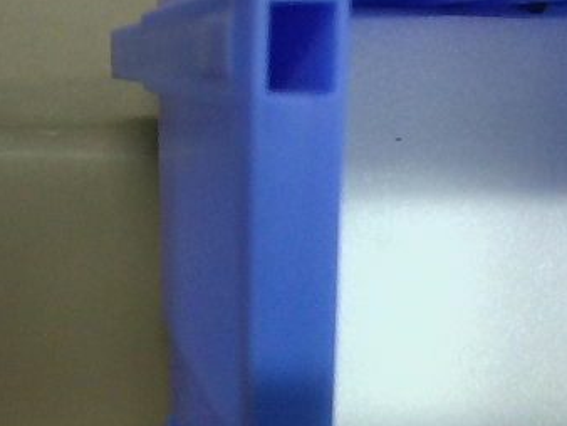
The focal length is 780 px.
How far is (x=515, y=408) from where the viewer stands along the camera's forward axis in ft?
0.880

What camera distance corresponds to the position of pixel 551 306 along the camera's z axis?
26.4 centimetres

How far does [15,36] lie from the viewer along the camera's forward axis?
0.261 m

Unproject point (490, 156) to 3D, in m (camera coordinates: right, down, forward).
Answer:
(0.064, -0.017, 0.248)

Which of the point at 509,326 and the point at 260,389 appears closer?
the point at 260,389

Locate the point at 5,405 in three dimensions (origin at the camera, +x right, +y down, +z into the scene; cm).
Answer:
(-10.1, 7.0, 27.2)

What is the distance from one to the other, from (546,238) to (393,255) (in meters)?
0.052

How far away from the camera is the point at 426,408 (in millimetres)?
260

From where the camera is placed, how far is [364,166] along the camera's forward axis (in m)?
0.239

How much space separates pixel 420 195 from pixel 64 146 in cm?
12.2

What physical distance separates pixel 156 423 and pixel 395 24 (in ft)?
0.536

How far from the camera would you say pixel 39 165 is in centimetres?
26.6

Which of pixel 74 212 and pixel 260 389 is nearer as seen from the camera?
pixel 260 389

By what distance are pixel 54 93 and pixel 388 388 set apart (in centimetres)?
15.1

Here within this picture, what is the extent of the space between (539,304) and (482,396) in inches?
1.42

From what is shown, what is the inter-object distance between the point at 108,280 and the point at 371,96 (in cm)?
11.4

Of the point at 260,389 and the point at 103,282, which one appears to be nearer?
the point at 260,389

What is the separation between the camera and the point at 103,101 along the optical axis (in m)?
0.268

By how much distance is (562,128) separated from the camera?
0.827 ft

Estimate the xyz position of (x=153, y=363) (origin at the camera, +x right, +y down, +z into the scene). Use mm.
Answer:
(-48, 55, 281)

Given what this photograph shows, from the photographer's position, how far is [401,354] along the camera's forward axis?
25.4 cm
